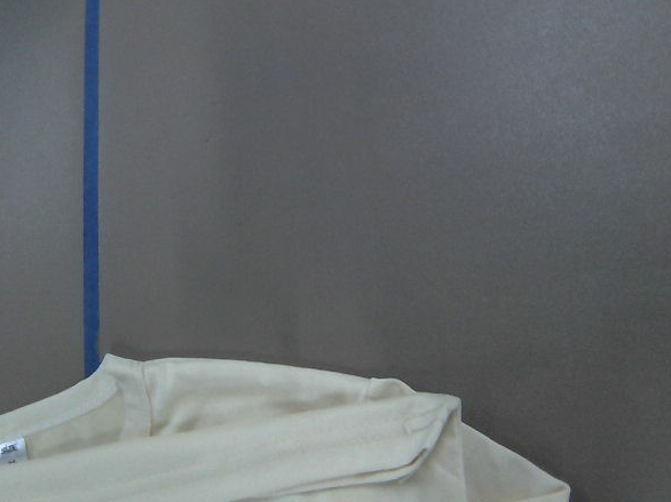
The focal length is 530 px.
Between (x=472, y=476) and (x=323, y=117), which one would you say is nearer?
(x=472, y=476)

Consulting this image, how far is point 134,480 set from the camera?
0.851 ft

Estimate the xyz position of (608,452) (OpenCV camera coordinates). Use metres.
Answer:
(0.106, 0.079, 0.208)

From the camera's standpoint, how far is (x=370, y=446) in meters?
0.228

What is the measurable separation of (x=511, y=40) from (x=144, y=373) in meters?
0.238

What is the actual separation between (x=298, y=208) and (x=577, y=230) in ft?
0.414

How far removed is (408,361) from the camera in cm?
23.3

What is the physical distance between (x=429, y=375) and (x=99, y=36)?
27.2cm

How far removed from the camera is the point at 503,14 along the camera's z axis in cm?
24.9

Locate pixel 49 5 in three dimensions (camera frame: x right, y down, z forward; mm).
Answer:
(-180, -155, 330)

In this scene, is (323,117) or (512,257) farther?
(323,117)

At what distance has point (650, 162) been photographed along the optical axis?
21.9 centimetres

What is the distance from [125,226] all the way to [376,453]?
177 millimetres

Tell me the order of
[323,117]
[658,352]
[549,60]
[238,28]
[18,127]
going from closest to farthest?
[658,352]
[549,60]
[323,117]
[238,28]
[18,127]

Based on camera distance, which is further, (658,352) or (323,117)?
(323,117)

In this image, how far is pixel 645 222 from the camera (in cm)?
21.4

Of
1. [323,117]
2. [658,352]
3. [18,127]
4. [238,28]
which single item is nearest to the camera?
[658,352]

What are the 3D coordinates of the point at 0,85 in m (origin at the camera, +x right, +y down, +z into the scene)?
(-0.212, -0.105, 0.331)

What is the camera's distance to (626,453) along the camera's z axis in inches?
8.11

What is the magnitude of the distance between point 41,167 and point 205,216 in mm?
116

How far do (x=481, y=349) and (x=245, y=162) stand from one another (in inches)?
5.82

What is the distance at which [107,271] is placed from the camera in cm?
28.6

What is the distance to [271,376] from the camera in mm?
247
